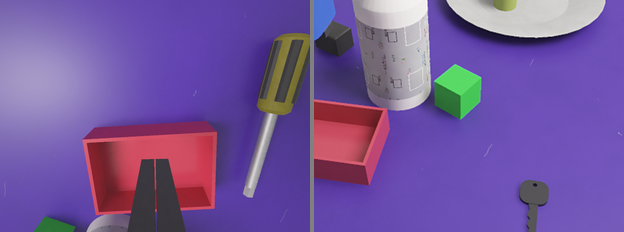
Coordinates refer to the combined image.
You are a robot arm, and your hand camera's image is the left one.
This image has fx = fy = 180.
wrist-cam vertical offset from the gripper's centerline to the screwdriver: up by 3.4 cm
forward end effector travel left to the screwdriver: 4.1 cm
the screwdriver horizontal side vs hand: right
